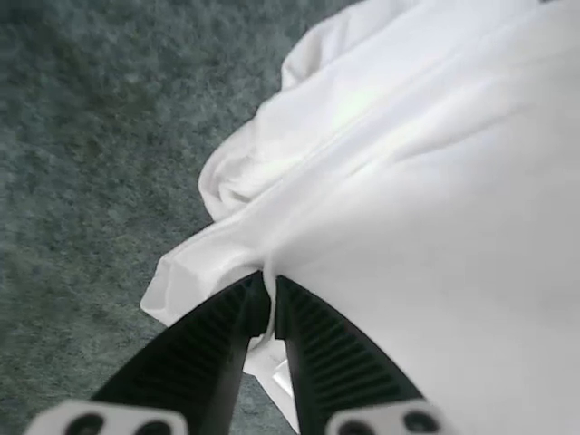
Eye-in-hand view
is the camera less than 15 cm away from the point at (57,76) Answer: Yep
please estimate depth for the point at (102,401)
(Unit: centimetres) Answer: About 7.6 cm.
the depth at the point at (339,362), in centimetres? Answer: It's roughly 9.4 cm from the lens.
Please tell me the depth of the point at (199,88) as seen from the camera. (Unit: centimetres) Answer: It's roughly 11.8 cm from the lens.
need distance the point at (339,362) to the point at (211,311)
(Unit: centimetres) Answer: They're about 3.7 cm apart.
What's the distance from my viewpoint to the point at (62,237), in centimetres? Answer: Depth: 15.0 cm.
